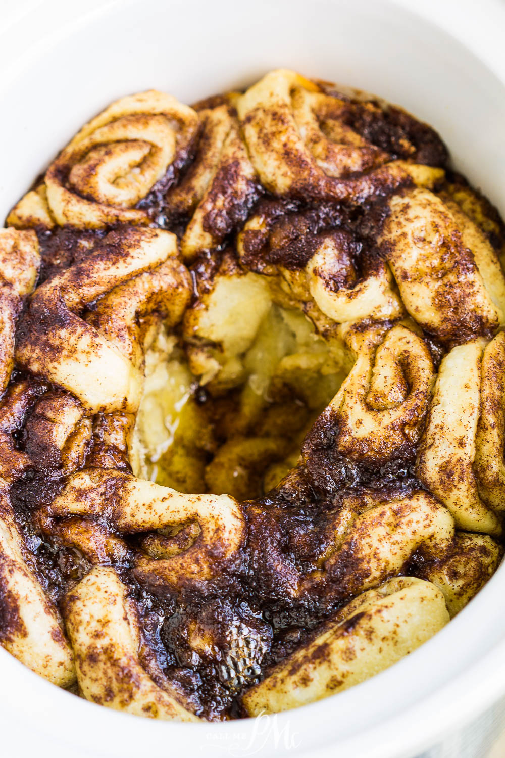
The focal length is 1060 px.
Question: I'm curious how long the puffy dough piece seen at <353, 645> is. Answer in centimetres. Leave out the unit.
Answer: 7.0

